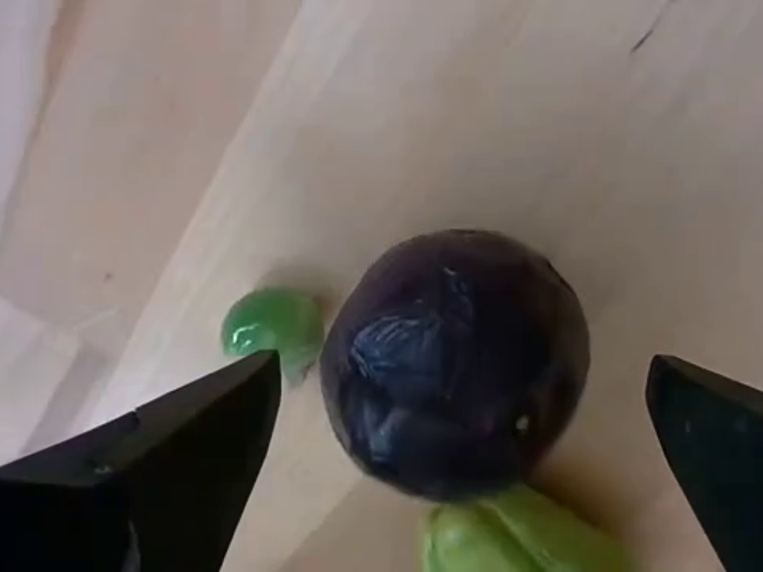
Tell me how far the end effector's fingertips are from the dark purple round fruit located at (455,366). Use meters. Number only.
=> 0.007
